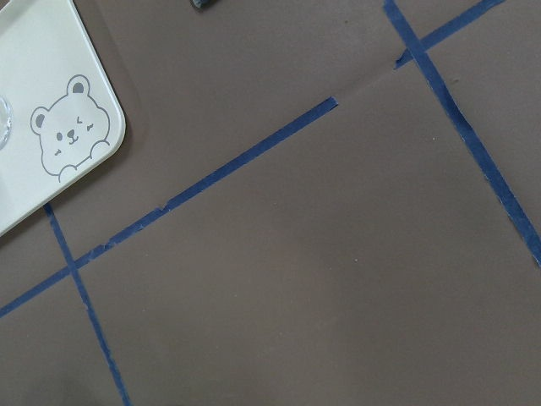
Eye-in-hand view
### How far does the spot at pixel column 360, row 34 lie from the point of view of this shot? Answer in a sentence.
The spot at pixel column 360, row 34 lies at roughly 0.319 metres from the camera.

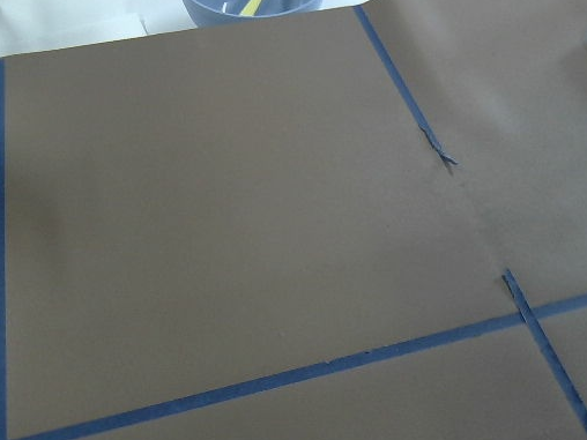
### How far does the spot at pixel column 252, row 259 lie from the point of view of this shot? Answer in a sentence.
The spot at pixel column 252, row 259 lies at roughly 0.444 metres from the camera.

